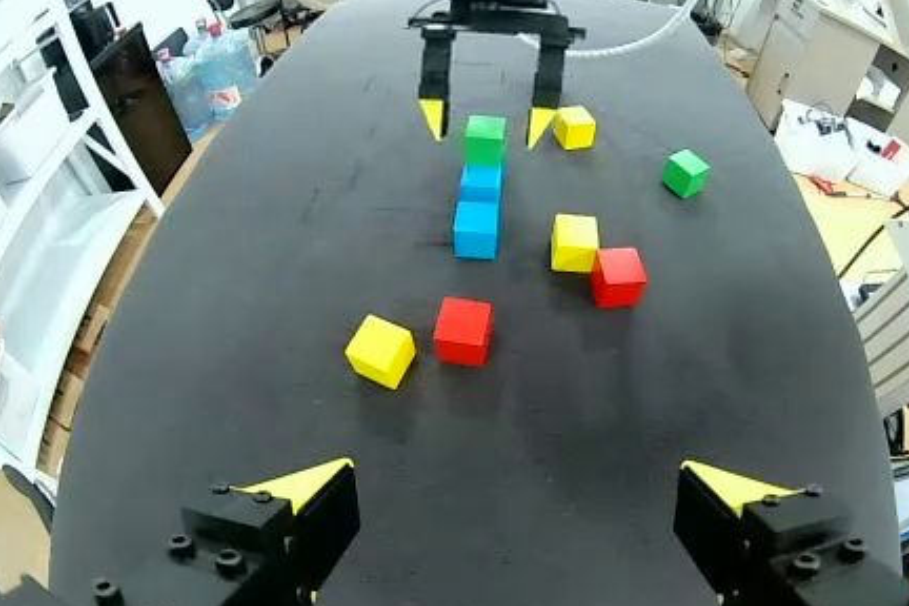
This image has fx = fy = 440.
**Question:** If the green cube at (689, 171) were pulled directly toward the yellow cube at (379, 350), would it move to the right or left in the image?
**Answer:** left

**Question:** Someone faces the lens and wants the green cube at (689, 171). Starting from the red cube at (463, 327), which way should they reach, their left or right?
**Answer:** left

